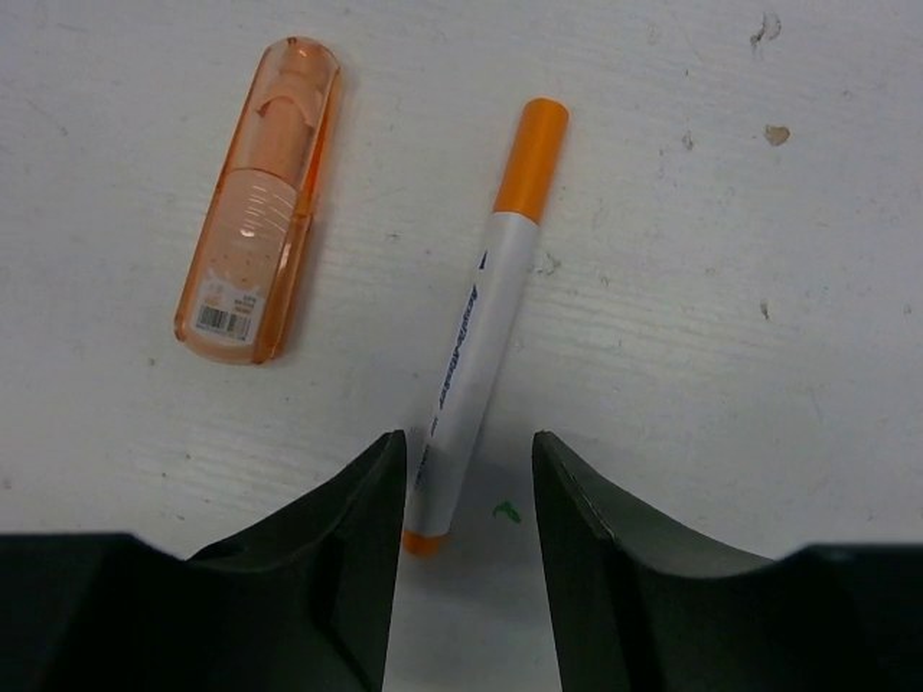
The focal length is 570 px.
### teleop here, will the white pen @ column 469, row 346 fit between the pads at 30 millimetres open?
Yep.

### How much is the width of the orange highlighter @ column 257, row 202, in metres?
~0.025 metres.

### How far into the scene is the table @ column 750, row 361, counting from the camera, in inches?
~6.1 inches.

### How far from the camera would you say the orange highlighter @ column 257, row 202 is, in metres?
~0.140 metres.

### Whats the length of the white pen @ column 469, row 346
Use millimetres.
~123 millimetres.

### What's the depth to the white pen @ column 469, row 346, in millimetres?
~153 millimetres.

